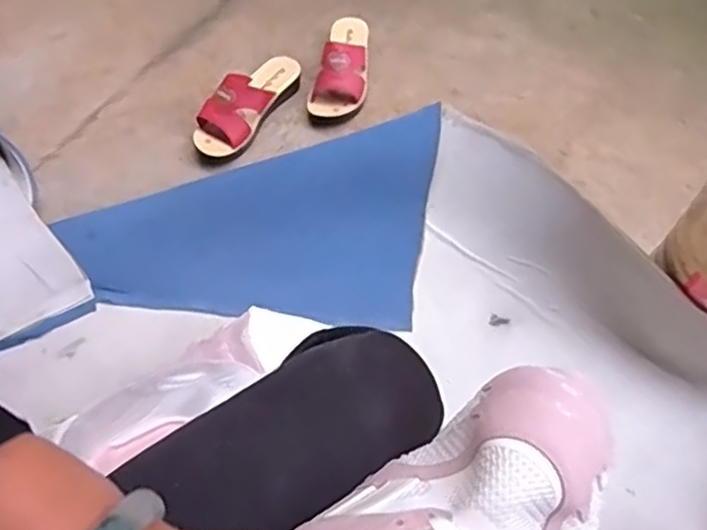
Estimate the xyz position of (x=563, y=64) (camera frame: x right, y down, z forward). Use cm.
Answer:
(35.4, -33.8, 113.5)

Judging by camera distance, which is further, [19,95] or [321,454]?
[19,95]

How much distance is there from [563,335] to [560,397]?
1.869 ft

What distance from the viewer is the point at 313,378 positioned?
1.344ft

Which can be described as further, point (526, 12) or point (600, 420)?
point (526, 12)

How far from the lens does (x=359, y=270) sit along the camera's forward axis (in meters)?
0.92

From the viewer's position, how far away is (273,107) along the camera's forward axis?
1.06 meters

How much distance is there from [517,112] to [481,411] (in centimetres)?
79.4

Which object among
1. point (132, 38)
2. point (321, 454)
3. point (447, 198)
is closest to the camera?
point (321, 454)

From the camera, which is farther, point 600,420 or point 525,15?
point 525,15

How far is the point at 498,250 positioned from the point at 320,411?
0.58 meters

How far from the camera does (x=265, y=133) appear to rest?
3.450 ft

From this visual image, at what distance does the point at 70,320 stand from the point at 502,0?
0.90 meters

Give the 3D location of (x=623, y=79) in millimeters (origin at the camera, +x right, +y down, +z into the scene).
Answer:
(449, -309, 1123)

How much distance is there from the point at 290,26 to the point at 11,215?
1.875ft

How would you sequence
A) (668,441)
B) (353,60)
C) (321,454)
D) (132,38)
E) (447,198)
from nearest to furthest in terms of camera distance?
1. (321,454)
2. (668,441)
3. (447,198)
4. (353,60)
5. (132,38)

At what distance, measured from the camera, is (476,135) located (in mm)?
949

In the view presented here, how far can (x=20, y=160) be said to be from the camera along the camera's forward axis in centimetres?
97.6

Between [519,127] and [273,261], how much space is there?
17.43 inches

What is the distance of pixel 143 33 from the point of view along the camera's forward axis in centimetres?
118.5

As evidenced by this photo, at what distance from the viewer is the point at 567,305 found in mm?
894

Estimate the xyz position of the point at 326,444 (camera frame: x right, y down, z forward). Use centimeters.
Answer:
(-1.5, 9.8, 37.0)

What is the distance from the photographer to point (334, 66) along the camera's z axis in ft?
3.39
